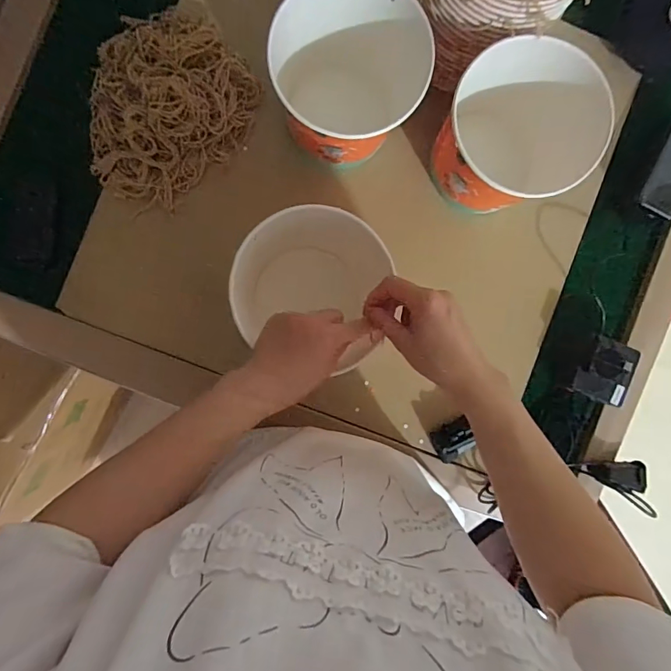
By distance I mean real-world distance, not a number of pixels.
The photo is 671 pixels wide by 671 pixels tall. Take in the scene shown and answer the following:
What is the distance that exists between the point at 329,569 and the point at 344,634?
0.04 m

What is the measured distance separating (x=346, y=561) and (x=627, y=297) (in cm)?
52.9

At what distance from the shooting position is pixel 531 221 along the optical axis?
57.0 centimetres

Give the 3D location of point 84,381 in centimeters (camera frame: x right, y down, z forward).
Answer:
(-51.7, 9.5, 87.7)

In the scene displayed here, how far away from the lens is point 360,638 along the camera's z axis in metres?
0.22

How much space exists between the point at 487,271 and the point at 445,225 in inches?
3.27

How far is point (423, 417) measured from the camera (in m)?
0.57

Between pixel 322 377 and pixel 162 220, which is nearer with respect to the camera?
pixel 322 377

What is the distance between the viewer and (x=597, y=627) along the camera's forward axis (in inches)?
11.49

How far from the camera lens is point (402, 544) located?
29.5cm

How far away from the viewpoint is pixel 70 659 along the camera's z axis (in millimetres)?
187

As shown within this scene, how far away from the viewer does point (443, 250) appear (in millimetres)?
578

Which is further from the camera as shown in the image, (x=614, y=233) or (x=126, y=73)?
(x=614, y=233)

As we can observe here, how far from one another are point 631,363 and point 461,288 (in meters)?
0.22

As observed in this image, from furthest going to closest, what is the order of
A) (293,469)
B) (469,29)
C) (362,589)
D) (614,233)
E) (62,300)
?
1. (614,233)
2. (62,300)
3. (469,29)
4. (293,469)
5. (362,589)

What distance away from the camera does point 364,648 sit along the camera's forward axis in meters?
0.21

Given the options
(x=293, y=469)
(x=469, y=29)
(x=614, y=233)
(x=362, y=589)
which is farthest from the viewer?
(x=614, y=233)

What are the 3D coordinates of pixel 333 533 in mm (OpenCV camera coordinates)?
(-2, 127, 283)

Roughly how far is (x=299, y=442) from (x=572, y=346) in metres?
0.37

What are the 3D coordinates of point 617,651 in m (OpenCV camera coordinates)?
(0.173, 0.194, 0.276)

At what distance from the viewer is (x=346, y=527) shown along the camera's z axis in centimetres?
29.7

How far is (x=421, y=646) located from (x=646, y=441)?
210.5 centimetres
